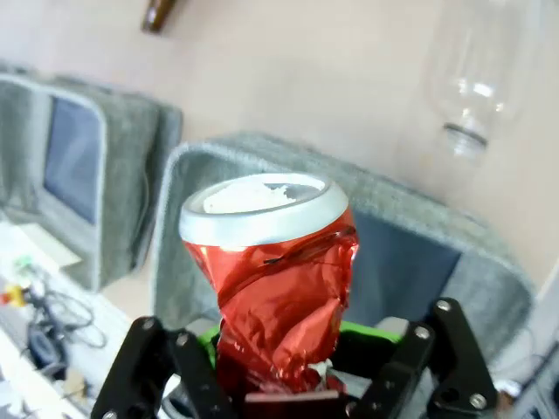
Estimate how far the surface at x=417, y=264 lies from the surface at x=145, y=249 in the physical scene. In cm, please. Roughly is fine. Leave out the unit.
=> 31
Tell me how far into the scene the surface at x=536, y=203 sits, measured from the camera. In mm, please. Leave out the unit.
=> 239
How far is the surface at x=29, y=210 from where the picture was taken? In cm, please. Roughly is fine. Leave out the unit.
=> 41
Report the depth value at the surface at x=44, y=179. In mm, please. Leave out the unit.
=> 427
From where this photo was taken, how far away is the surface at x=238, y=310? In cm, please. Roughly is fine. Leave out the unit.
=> 10
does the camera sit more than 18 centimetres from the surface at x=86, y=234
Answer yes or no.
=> yes
